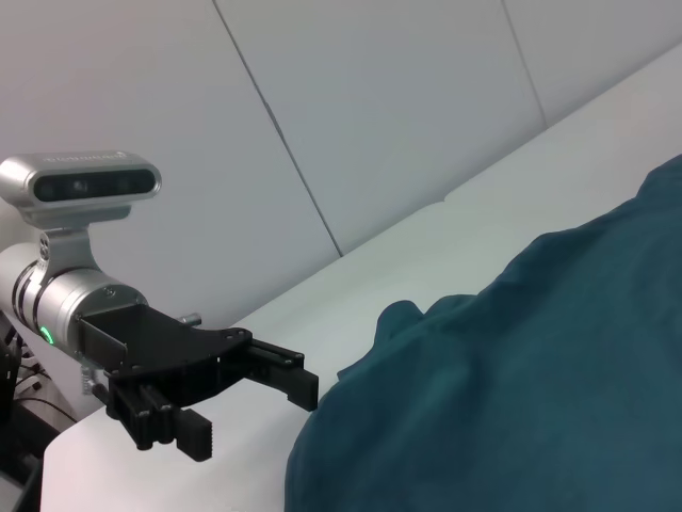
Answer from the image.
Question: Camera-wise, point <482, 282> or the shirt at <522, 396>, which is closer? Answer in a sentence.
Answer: Of point <482, 282> and the shirt at <522, 396>, the shallower in depth is the shirt at <522, 396>.

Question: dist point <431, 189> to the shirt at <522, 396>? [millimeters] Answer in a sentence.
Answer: The shirt at <522, 396> lies at a distance from point <431, 189> of about 549 millimeters.

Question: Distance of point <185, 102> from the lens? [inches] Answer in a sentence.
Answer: The estimated depth of point <185, 102> from the camera is 31.5 inches.

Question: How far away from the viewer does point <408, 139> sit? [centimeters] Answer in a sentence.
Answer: In camera coordinates, point <408, 139> has a depth of 91.8 centimeters.

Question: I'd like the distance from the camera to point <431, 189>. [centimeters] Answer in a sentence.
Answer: Relative to the camera, point <431, 189> sits at a depth of 94.5 centimeters.

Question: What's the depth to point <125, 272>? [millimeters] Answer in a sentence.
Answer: The estimated depth of point <125, 272> from the camera is 809 millimeters.

